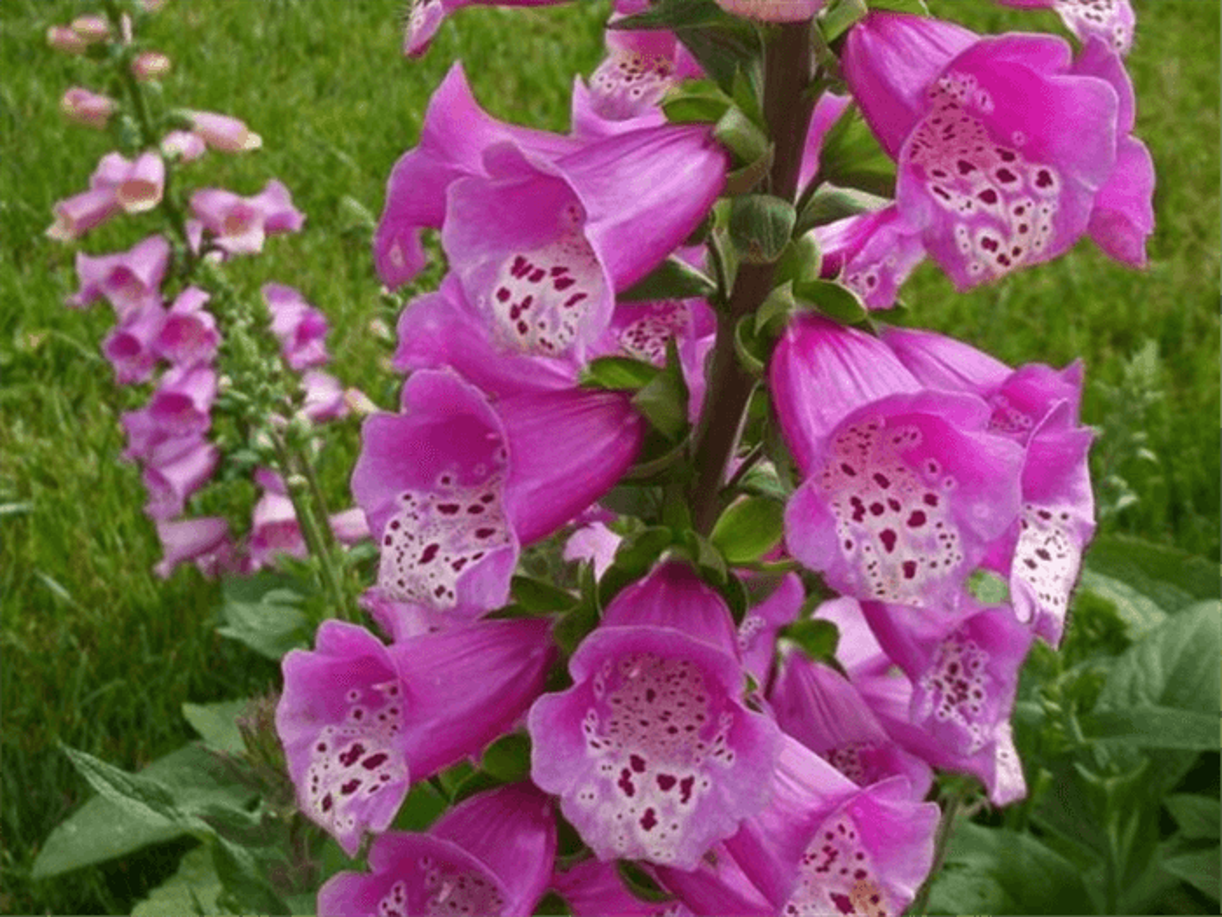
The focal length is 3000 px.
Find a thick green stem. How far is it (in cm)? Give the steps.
Pixel: (751, 276)
Edge pixels: (699, 531), (807, 21)
Size in the image = √((807 - 699)² + (531 - 21)²) = 521 px
Actual size ≈ 7.6 cm
Distance = focal length × actual size / size in the image = 3000 × 7.6 / 521 = 43.8 cm
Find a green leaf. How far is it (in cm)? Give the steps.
Pixel: (131, 828)
Edge pixels: (34, 867), (226, 771)
Size in the image = √((226 - 34)² + (867 - 771)²) = 215 px
Actual size ≈ 4.8 cm
Distance = focal length × actual size / size in the image = 3000 × 4.8 / 215 = 67.0 cm
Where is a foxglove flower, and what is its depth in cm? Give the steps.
Pixel: (1044, 465)
Edge pixels: (961, 343), (1058, 640)
Size in the image = √((1058 - 961)² + (640 - 343)²) = 312 px
Actual size ≈ 4.5 cm
Distance = focal length × actual size / size in the image = 3000 × 4.5 / 312 = 43.3 cm
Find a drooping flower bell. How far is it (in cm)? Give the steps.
Pixel: (657, 727)
Edge pixels: (646, 860), (671, 563)
Size in the image = √((671 - 646)² + (860 - 563)²) = 298 px
Actual size ≈ 4.1 cm
Distance = focal length × actual size / size in the image = 3000 × 4.1 / 298 = 41.3 cm
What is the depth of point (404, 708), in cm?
44.0
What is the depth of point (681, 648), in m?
0.412
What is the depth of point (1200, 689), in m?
0.655
